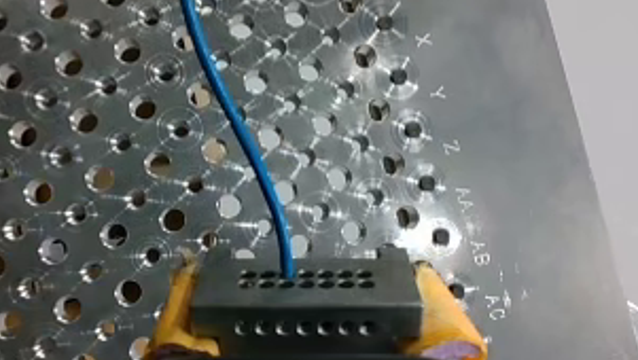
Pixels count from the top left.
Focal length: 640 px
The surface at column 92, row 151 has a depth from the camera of 8.4in.
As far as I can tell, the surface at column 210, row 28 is 8.8in from the camera.
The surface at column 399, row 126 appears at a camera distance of 9.1in.
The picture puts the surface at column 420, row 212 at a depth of 9.1in.
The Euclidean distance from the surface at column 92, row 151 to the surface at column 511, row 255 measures 6.0in.
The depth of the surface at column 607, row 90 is 10.0in.
